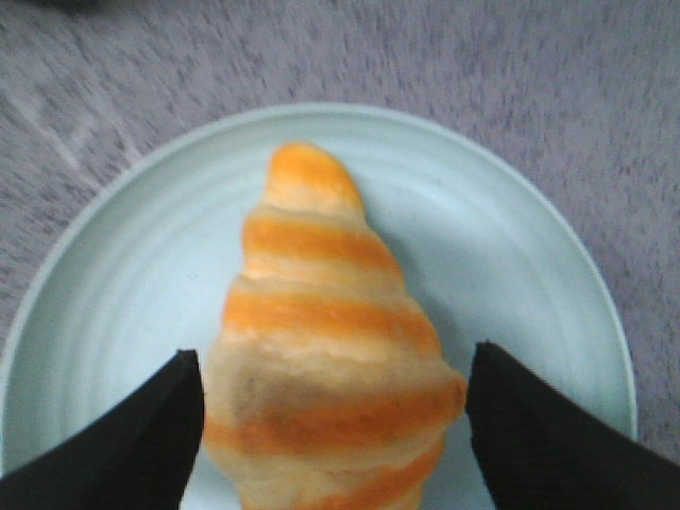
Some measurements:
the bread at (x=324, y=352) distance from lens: 14.4 cm
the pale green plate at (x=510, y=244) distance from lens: 19.6 cm
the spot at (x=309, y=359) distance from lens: 14.4 cm
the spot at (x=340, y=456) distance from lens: 13.6 cm
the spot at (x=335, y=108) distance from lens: 18.4 cm
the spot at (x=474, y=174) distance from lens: 19.2 cm
